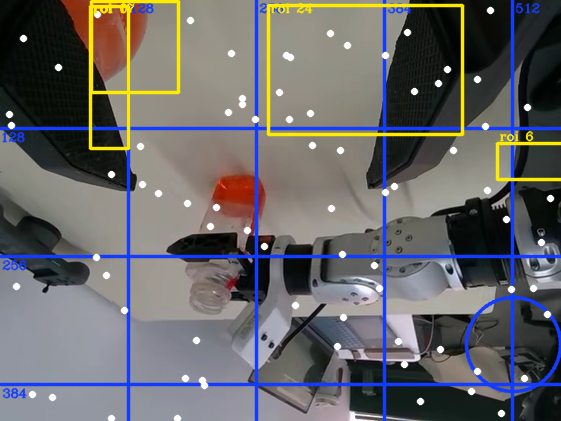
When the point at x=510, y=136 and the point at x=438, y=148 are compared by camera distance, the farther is the point at x=510, y=136.
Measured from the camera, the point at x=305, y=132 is 34.7 centimeters away.
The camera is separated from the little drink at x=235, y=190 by 39.7 centimeters.
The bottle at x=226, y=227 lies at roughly 36.2 centimeters from the camera.
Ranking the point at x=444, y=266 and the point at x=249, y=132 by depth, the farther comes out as the point at x=249, y=132.
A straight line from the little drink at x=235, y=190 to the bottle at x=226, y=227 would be 5.4 centimeters long.
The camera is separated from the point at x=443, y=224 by 27.2 centimeters.
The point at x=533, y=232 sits 23.5 centimeters from the camera.
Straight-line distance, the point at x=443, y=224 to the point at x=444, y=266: 3.3 centimeters.
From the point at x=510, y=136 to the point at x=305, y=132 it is 18.9 centimeters.
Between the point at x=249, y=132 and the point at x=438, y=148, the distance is 30.3 centimeters.
